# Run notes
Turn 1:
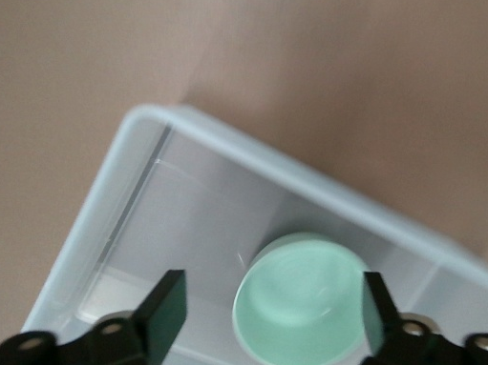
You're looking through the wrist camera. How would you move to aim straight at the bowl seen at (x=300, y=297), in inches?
0.5 in to the right / 3.5 in down
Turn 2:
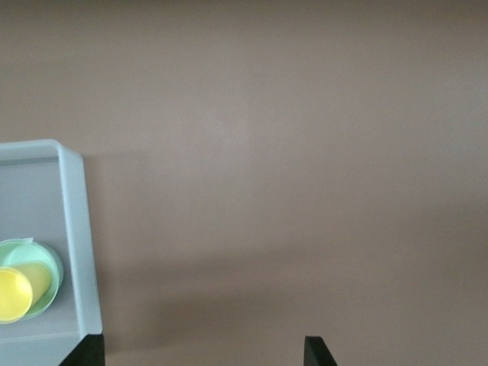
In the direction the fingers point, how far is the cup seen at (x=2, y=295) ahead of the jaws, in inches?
10.5 in
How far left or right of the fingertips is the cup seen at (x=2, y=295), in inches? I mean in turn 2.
11.1 in to the left
